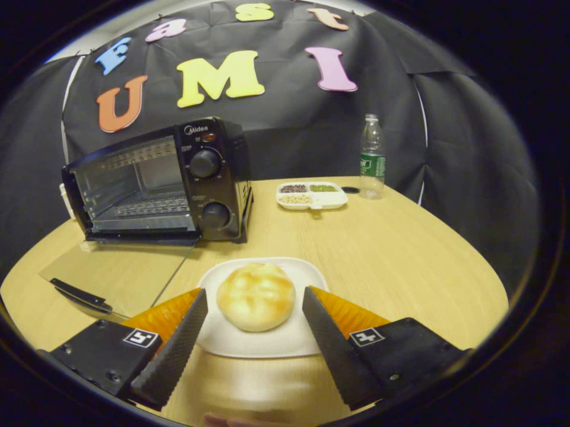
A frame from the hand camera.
Of the bread roll at (256, 303) and the boxy black electric oven at (157, 181), the one nearer the lens is the bread roll.
The z-distance from the camera to point (165, 92) is 50.9 cm.
The pale wood-grain table at (406, 249) has a depth from the camera of 25.4 cm.
Point (336, 239) appears at a camera distance of 29.7 cm.
